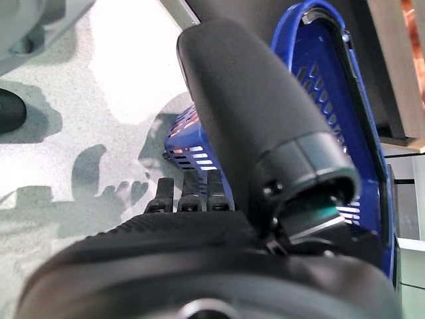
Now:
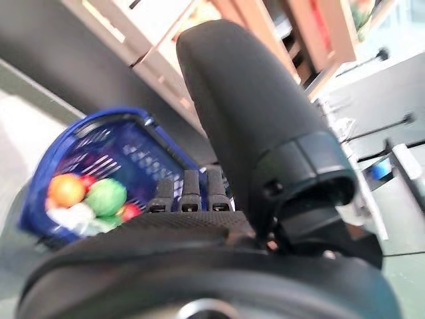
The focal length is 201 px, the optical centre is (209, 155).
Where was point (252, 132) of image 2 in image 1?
on the gripper
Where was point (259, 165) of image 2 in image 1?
on the gripper
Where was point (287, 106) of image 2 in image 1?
on the gripper
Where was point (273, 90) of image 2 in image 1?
on the gripper
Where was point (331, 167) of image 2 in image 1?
on the gripper
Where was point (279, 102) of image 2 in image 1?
on the gripper
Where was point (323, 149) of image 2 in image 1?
on the gripper
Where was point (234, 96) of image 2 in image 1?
on the gripper
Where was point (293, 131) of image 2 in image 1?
on the gripper
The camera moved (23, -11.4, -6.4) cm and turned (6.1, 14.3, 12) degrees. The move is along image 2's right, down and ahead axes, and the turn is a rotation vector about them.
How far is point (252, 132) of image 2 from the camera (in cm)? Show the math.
Match in image 1: it moves with the camera, so can't triangulate
Estimated depth ≈ 5.8 cm
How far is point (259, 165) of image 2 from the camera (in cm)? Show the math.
Match in image 1: it moves with the camera, so can't triangulate
Estimated depth ≈ 5.6 cm
